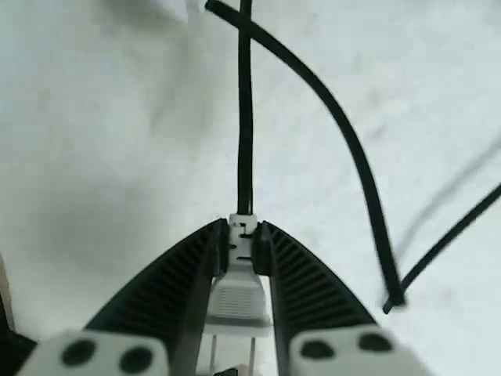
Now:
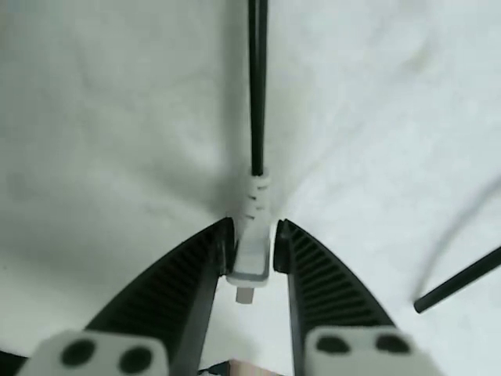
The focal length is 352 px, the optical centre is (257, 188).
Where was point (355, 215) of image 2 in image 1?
[347, 229]
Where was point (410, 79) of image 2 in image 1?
[380, 144]
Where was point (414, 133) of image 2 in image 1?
[383, 176]
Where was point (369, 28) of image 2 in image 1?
[358, 116]
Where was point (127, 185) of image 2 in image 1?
[206, 195]
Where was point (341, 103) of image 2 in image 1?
[342, 154]
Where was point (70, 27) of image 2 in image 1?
[203, 99]
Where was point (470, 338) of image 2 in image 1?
[428, 345]
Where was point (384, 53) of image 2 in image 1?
[366, 129]
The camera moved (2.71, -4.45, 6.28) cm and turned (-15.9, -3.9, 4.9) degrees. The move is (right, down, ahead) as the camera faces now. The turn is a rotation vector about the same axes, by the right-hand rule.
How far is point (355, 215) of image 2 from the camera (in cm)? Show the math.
Match in image 1: (347, 229)
Lens distortion: small
With the camera's turn undone = (347, 229) rotated by (15.9, 3.9, -4.9) degrees = (373, 121)
Disparity in y = 121 - 215 = -94 px
Pixels from centre = 121 - 188 = -67 px
Depth = (focal length · move down - pixels from centre · move ahead) / disparity = (352 · (-4.45) - (-67) · 6.28) / (-94) = (-1566.4 - (-420.76)) / (-94) = -1145.64 / (-94) = 12.2 cm
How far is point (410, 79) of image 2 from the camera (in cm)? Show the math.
Match in image 1: (380, 144)
Lens distortion: small
With the camera's turn undone = (380, 144) rotated by (15.9, 3.9, -4.9) degrees = (410, 23)
Disparity in y = 23 - 79 = -56 px
Pixels from centre = 23 - 188 = -165 px
Depth = (focal length · move down - pixels from centre · move ahead) / disparity = (352 · (-4.45) - (-165) · 6.28) / (-56) = (-1566.4 - (-1036.2)) / (-56) = -530.2 / (-56) = 9.5 cm
